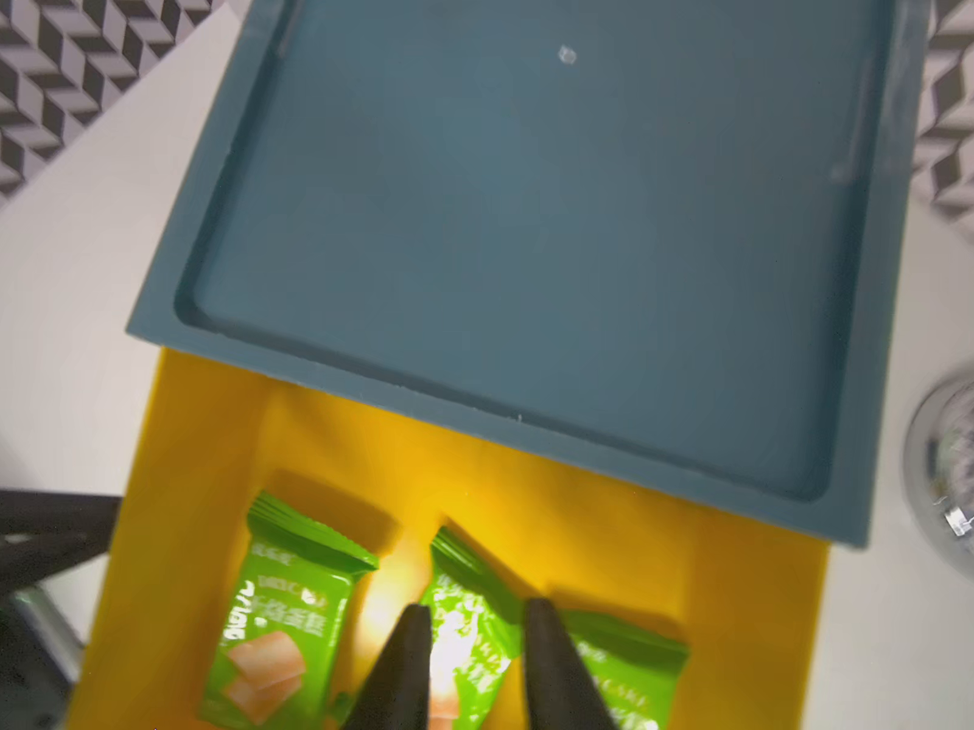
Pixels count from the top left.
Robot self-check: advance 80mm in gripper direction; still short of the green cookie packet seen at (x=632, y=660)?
Nope.

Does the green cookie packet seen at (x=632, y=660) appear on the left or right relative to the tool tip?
Right.

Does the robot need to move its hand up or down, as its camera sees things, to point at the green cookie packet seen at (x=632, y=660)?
Down.

